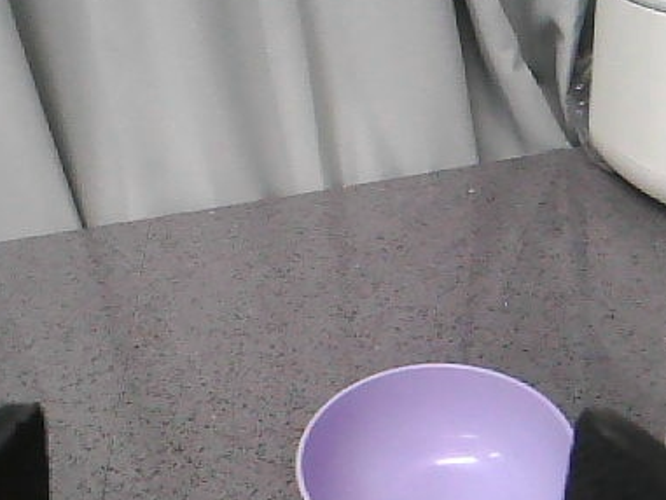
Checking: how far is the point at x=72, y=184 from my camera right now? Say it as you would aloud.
Seven hundred ninety-nine millimetres.
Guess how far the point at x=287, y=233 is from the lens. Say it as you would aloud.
Seven hundred fifty-four millimetres.
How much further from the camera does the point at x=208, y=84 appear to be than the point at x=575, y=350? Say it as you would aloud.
Two hundred six millimetres.
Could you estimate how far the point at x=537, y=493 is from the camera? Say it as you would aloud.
Four hundred twenty-six millimetres.
